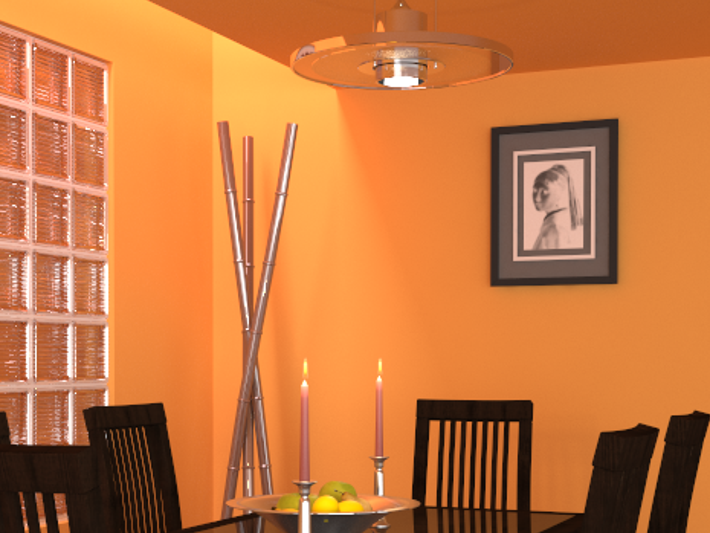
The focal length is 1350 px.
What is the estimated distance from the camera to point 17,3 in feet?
11.1

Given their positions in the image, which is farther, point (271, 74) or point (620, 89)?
point (271, 74)

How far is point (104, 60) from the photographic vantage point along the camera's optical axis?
3742mm

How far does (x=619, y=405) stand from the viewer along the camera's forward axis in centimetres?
378

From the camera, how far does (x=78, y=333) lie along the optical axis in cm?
360

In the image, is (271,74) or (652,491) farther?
(271,74)

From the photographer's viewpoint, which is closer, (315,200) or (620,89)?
(620,89)

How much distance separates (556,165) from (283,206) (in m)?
0.78

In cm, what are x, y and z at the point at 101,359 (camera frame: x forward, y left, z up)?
(369, 70, -26)

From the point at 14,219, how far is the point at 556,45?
1.46 meters

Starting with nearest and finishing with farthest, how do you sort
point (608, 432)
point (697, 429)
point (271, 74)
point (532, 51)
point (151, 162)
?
point (608, 432) < point (697, 429) < point (532, 51) < point (151, 162) < point (271, 74)

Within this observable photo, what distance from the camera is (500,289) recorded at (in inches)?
155

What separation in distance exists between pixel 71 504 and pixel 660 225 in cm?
261

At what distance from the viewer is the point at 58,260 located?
3.52 metres

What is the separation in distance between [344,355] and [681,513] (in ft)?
5.59

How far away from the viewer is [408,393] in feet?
13.2

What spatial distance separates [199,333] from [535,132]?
1184mm

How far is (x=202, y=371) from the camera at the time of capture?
13.7 feet

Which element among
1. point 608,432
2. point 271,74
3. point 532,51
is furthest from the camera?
point 271,74

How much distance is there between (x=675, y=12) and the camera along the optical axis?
3.29 metres

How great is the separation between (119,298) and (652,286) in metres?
1.47

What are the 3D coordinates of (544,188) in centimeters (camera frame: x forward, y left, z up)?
(388, -53, 22)

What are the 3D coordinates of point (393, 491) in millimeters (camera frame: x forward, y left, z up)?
(4009, -114, -670)
